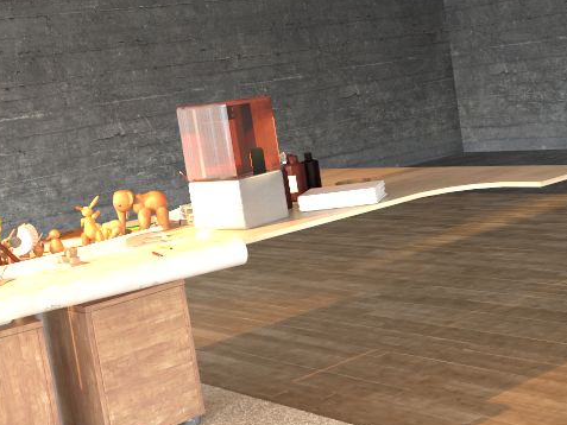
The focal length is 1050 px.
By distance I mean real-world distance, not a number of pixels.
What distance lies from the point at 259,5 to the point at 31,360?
321 inches

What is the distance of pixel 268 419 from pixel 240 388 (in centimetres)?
48

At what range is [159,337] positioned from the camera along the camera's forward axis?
3.90m

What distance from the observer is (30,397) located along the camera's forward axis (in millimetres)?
3607

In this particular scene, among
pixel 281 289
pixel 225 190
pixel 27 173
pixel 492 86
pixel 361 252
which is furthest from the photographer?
pixel 492 86

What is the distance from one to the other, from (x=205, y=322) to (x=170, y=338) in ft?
5.94

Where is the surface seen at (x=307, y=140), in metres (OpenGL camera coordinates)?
(0.27, 0.80, -11.67)

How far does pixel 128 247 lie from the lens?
3786mm

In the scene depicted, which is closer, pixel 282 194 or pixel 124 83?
pixel 282 194

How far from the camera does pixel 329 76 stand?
11.8 meters

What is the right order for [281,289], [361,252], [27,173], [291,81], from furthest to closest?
[291,81]
[27,173]
[361,252]
[281,289]

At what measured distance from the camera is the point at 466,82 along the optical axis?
1280 cm

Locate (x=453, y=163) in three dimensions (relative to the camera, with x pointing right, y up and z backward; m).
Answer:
(1.97, 0.57, -12.05)

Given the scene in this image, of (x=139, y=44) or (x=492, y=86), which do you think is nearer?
(x=139, y=44)

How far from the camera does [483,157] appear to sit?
12.2 m

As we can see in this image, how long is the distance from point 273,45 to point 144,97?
5.47ft

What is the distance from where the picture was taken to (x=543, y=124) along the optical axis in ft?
39.1

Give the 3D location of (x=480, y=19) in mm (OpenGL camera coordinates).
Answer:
(2371, 2329, -12398)

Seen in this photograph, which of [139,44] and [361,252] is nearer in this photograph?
[361,252]

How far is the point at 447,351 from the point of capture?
4.44m

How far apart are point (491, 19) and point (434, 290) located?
24.2ft

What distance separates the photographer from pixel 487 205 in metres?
8.09

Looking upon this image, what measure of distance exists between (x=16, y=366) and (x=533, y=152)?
920 centimetres
